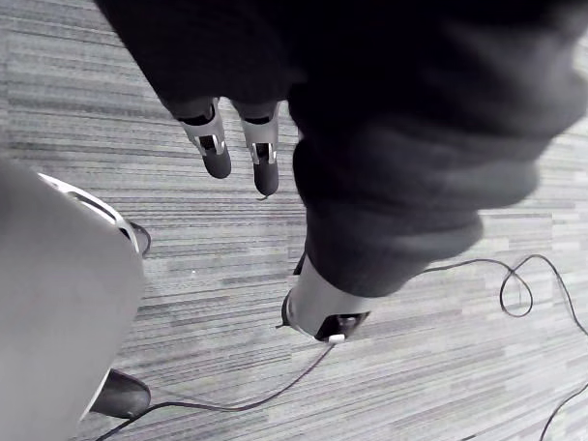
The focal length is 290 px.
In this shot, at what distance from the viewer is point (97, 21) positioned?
1.657 ft

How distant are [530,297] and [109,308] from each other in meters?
1.210

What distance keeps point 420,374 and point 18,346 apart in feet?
2.926

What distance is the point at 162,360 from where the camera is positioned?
0.555 metres

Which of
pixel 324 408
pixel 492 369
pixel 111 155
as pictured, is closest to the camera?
pixel 111 155

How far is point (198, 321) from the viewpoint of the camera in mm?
577

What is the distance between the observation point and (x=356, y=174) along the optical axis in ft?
0.225

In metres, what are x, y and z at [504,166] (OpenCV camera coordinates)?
(0.048, -0.012, 0.066)

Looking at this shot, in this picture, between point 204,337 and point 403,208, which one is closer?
point 403,208

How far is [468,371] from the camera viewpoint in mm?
855

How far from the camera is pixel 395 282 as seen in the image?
9.5cm

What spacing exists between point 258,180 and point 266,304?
18.52 inches

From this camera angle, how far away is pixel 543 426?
100.6cm

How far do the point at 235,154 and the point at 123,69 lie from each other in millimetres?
231

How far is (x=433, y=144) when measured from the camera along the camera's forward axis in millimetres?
62

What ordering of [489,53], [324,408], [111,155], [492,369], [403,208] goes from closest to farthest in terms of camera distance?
1. [489,53]
2. [403,208]
3. [111,155]
4. [324,408]
5. [492,369]

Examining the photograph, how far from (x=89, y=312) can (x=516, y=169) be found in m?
0.192

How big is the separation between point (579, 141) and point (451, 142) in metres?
1.437

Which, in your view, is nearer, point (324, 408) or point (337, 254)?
point (337, 254)

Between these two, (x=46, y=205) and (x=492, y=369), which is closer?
(x=46, y=205)

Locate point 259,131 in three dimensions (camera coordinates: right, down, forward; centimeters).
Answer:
(-1.8, -4.6, 15.2)

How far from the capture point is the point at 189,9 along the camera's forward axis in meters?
0.074

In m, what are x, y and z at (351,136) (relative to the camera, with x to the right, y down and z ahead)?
(0.013, -0.019, 0.065)
